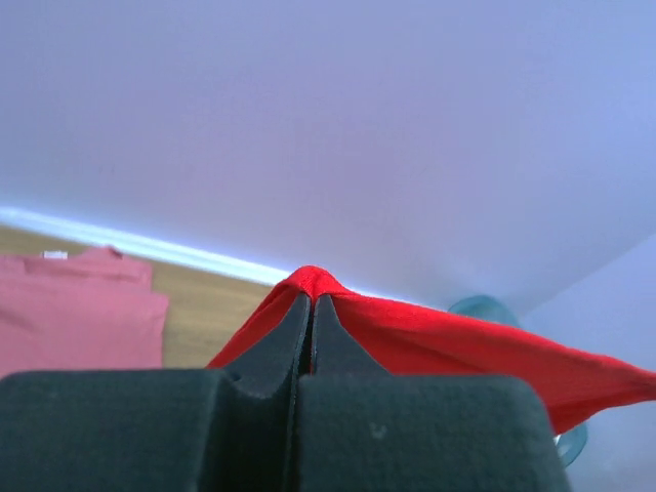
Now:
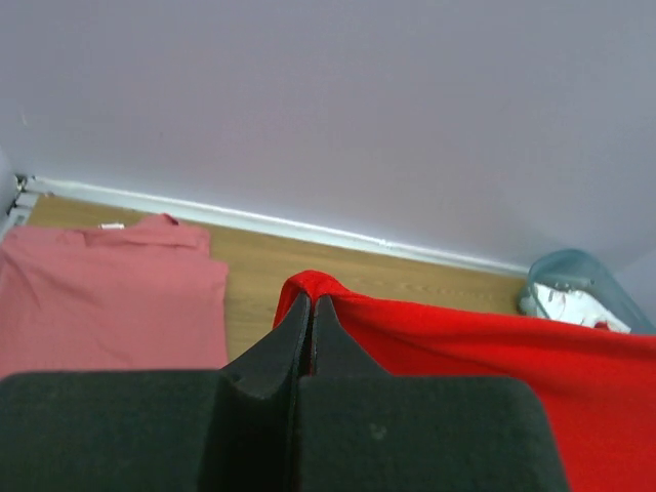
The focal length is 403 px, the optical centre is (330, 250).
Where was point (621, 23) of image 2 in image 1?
[505, 116]
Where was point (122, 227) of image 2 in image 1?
[65, 256]
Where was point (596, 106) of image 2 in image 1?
[493, 176]
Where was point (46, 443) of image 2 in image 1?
on the gripper
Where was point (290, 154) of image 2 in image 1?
[235, 198]
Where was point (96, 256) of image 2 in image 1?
[37, 284]
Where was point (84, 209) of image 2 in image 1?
[24, 238]
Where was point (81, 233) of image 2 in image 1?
[22, 259]
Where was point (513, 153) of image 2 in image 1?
[429, 210]
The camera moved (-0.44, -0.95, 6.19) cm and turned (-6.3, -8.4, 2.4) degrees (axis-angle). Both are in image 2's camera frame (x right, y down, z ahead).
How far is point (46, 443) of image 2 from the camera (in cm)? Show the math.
Same point in image 1: it moves with the camera, so can't triangulate
Estimated depth: about 3.0 cm
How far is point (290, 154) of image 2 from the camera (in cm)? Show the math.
Same point in image 1: (235, 198)
Lens distortion: small
With the camera's turn undone = (235, 198) rotated by (6.3, 8.4, -2.4) degrees = (291, 157)
Disparity in y = 157 - 154 = 3 px, too small to triangulate
Estimated depth: about 59.9 cm
